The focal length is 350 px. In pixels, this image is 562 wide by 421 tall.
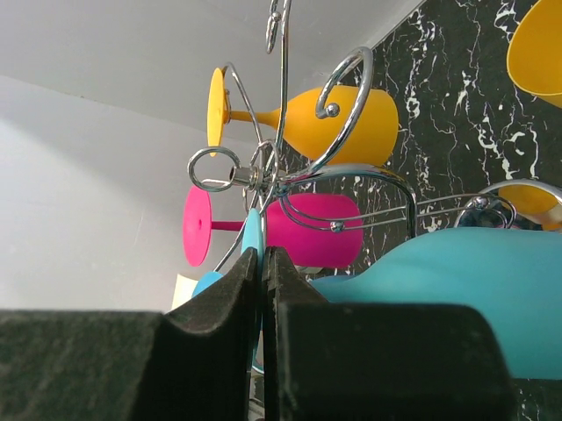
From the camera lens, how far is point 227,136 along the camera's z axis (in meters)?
1.059

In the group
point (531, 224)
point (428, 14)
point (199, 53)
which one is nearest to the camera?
point (531, 224)

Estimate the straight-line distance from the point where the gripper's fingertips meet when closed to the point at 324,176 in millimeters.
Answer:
99

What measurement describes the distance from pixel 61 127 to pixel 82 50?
0.202 metres

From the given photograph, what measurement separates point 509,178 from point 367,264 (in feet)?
0.841

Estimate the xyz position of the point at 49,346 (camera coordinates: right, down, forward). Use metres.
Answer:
(-0.021, 0.012, 0.031)

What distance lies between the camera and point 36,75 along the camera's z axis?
2.664 ft

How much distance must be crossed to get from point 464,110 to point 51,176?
2.821 ft

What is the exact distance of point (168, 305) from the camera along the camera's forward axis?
2.810 feet

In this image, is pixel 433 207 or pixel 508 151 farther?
pixel 433 207

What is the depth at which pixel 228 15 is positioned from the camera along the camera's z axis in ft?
2.158

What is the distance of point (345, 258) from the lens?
364mm

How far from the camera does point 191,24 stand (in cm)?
68.1

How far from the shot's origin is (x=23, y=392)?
29 mm

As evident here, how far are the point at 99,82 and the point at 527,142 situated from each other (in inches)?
34.62

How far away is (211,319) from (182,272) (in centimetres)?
87.0

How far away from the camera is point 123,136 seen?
0.906 metres

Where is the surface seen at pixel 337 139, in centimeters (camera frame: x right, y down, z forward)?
(2.1, -2.8, 13.1)

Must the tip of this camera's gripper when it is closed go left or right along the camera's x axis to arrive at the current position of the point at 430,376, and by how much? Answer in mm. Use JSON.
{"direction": "right", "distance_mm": 21}

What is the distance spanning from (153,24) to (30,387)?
79.9 centimetres

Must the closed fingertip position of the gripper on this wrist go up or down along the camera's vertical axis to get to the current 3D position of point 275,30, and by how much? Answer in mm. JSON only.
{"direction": "up", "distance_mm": 132}

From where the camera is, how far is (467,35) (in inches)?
19.15

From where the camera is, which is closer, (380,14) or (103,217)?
(380,14)

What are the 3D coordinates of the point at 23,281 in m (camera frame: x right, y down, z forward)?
(-0.551, 0.145, 0.728)

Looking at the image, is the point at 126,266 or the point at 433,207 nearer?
the point at 433,207

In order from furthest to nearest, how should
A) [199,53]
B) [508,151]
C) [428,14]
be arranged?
[199,53] → [428,14] → [508,151]

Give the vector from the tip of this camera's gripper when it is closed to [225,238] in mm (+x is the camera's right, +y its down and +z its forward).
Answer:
(-151, 52, 824)
